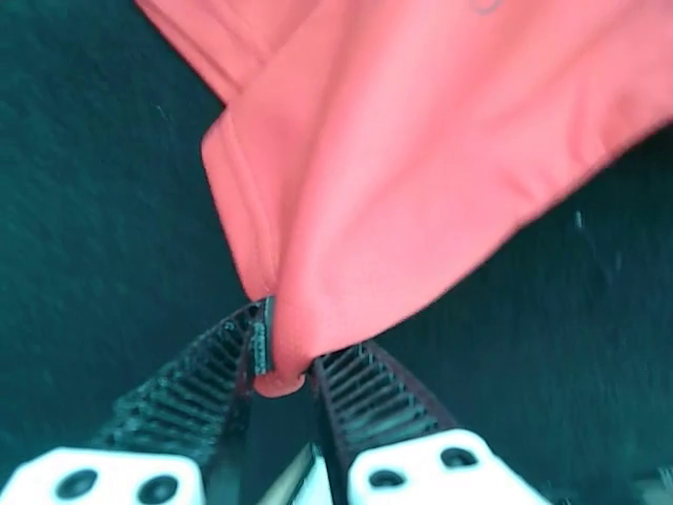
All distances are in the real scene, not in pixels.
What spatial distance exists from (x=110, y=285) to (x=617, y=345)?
20.9cm

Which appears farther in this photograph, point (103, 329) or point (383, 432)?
point (103, 329)

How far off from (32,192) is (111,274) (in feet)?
0.139

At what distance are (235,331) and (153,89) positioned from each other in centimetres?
10.3

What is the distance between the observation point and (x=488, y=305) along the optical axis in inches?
7.61

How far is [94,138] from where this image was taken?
0.176 m

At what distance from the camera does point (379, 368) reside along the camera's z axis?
0.335ft

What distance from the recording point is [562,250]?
0.185 meters

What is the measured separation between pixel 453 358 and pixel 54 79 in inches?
7.33

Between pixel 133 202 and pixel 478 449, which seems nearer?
pixel 478 449

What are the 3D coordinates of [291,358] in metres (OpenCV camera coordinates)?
(-0.008, 0.027, 0.114)

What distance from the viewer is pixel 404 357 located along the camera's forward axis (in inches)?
7.93

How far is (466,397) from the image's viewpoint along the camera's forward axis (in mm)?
207

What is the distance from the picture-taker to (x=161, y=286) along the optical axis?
0.637ft

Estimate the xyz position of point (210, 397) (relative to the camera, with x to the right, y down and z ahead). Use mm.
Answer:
(-21, 28, 90)

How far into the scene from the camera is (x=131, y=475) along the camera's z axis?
2.73 inches
